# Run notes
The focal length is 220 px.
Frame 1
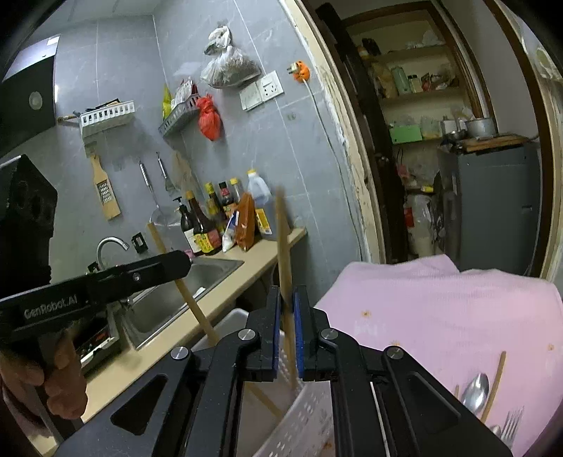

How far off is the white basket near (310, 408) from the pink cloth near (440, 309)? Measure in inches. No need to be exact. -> approximately 10in
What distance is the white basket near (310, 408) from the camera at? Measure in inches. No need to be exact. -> approximately 5in
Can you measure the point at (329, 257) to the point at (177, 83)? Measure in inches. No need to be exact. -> approximately 42in
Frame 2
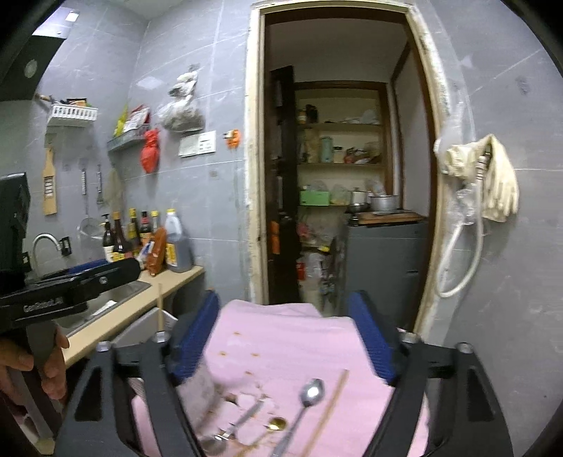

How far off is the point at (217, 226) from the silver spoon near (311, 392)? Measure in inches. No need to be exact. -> approximately 26in
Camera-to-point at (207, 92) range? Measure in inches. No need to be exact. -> approximately 27in
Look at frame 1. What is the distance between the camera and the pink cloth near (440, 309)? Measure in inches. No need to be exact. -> approximately 10in
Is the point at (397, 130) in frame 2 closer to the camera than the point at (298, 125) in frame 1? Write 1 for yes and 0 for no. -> 0
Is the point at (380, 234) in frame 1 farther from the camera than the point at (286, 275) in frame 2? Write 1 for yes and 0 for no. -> 0
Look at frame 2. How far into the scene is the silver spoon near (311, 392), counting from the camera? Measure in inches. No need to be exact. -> approximately 11in
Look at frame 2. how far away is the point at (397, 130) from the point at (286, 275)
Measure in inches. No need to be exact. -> approximately 60in
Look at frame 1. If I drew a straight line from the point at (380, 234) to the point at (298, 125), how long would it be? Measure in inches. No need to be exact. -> approximately 17in
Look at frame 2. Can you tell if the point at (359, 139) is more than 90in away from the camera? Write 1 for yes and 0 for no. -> 0
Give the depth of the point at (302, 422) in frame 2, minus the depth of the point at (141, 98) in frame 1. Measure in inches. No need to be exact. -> -19in
